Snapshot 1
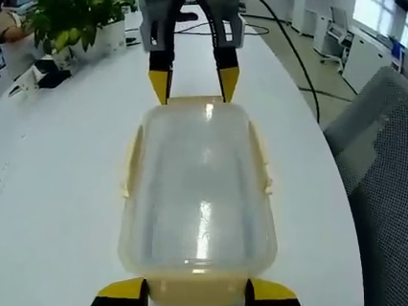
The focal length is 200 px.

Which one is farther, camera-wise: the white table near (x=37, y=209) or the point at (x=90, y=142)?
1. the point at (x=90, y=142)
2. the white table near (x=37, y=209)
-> 1
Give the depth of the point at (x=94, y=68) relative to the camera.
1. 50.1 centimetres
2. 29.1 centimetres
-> 1
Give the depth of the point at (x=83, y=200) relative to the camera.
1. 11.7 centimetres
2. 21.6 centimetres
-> 2
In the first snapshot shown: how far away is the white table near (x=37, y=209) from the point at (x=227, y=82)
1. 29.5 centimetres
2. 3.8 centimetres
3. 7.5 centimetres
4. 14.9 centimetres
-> 1
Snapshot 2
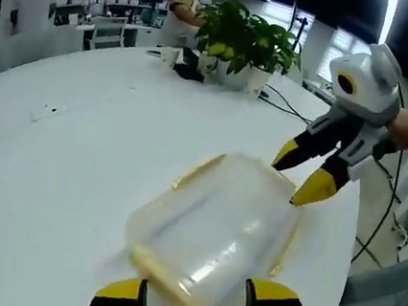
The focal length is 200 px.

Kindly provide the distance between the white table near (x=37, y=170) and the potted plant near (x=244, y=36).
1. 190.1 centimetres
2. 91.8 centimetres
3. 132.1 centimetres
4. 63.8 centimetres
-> 4
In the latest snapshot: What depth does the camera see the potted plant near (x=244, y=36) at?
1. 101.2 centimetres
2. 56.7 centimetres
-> 2
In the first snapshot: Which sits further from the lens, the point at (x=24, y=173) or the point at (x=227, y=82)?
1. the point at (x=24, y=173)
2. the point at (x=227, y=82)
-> 1
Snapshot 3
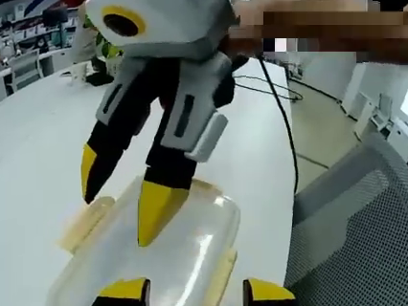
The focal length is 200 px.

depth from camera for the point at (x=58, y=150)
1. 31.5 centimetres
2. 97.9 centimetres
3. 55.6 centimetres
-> 1
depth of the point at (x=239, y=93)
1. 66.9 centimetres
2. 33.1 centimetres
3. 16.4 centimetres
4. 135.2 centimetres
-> 1
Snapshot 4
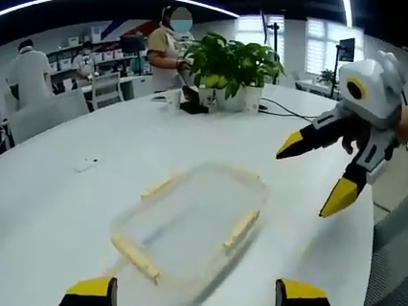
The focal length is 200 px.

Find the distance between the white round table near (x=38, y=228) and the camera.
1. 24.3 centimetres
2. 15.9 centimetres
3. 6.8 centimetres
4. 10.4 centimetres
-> 1
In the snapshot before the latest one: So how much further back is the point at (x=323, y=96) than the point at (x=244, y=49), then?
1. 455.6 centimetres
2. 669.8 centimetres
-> 1
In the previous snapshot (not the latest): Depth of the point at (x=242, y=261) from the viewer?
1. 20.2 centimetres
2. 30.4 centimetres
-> 1
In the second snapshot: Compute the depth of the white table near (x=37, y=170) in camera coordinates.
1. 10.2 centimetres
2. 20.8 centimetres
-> 2
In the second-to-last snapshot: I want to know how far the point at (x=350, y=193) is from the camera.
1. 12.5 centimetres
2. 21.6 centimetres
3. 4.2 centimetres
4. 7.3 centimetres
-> 2
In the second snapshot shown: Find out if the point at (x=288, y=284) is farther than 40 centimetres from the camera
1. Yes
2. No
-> 2
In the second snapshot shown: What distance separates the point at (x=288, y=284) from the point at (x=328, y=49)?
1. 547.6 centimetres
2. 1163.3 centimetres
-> 1
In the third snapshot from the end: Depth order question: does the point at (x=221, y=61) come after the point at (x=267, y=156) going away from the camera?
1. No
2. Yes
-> 2
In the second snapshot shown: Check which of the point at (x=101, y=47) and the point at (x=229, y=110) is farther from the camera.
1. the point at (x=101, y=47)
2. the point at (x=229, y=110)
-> 1
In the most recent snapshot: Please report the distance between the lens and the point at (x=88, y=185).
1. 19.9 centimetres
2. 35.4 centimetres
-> 2
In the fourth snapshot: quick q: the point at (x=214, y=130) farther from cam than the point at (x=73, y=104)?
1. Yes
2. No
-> 2
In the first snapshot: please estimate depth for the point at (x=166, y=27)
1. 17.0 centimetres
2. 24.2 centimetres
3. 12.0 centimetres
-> 1
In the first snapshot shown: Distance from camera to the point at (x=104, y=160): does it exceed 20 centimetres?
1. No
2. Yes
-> 2
